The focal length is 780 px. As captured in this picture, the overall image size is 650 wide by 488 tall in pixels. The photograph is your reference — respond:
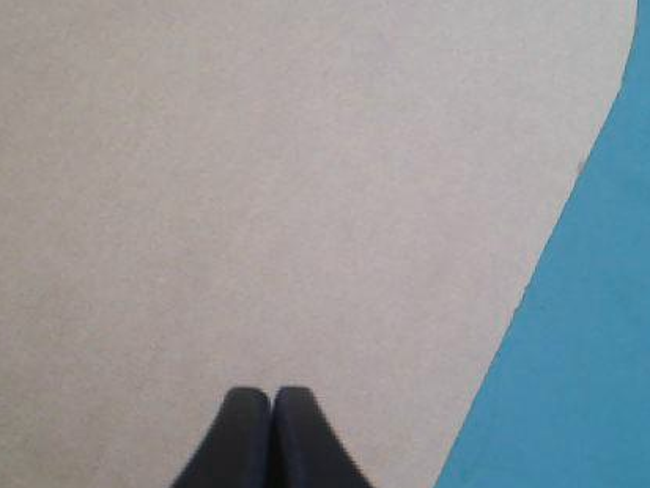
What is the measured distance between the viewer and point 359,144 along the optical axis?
28.8 cm

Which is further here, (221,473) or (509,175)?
(509,175)

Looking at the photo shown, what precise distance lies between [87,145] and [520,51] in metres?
0.168

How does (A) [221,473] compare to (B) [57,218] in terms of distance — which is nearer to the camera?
(A) [221,473]

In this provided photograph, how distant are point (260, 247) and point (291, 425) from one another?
0.171 meters

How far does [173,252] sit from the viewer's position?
0.875ft

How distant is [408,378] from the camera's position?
0.272 meters

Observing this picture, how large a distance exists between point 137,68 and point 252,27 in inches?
1.81

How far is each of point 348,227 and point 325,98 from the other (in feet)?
0.164

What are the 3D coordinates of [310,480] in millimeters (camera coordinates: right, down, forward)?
(-2, 27, 90)

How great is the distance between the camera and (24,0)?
27.7cm

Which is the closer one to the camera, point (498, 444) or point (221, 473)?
point (221, 473)

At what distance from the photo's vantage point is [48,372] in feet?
0.821

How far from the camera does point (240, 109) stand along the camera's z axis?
0.928 ft

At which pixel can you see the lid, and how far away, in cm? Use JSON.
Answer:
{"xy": [104, 181], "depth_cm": 26.8}

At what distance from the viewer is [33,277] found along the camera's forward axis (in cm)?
25.6

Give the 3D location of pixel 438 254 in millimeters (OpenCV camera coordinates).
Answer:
(41, 4, 284)

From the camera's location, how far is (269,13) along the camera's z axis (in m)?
0.294
